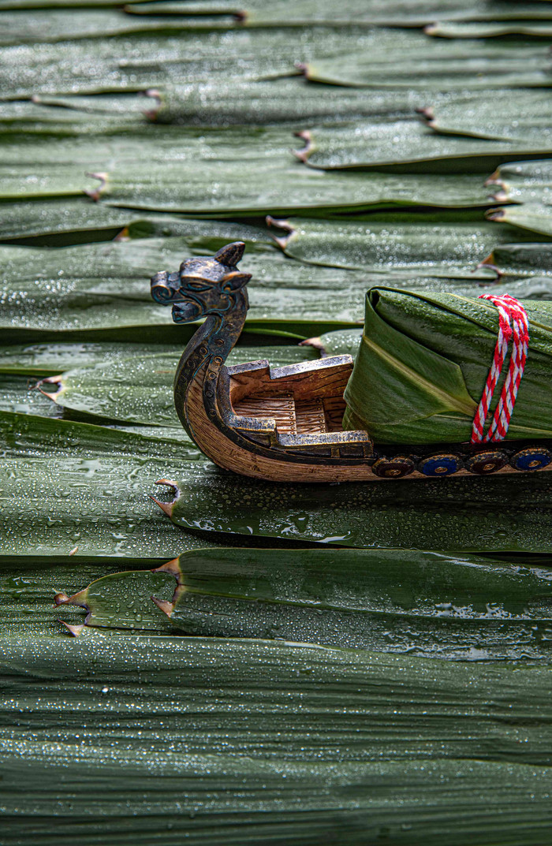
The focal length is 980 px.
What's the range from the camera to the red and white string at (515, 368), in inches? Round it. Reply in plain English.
From the lens, the red and white string at (515, 368) is about 13 in away.

